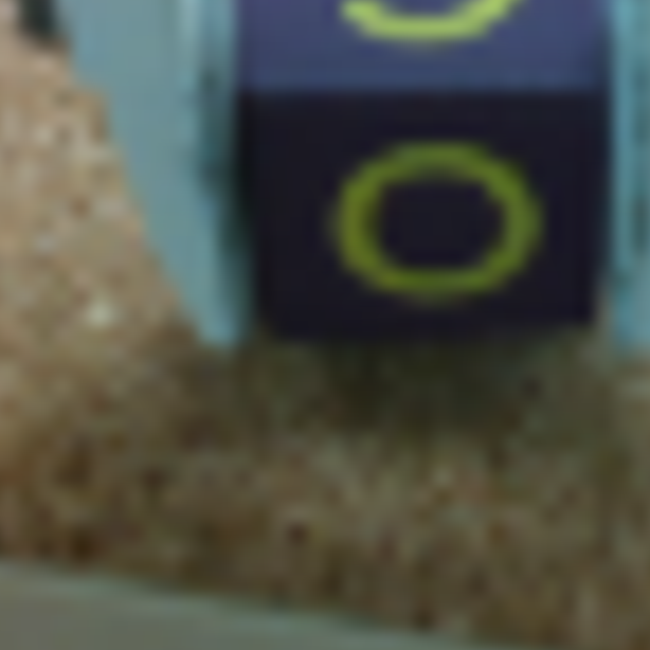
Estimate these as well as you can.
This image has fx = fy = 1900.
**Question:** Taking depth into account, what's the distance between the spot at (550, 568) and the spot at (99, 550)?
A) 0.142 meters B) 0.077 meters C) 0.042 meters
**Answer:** C

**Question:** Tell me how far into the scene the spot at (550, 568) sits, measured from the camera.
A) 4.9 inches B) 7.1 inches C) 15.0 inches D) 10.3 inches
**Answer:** B

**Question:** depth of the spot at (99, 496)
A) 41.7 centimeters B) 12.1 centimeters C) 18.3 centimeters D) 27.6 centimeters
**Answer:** C

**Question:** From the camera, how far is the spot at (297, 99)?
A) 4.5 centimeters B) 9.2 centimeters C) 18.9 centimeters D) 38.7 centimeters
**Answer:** C

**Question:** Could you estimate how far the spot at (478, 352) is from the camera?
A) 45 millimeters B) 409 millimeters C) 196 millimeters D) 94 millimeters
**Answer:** C

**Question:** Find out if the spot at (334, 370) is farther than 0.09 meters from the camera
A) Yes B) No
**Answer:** A

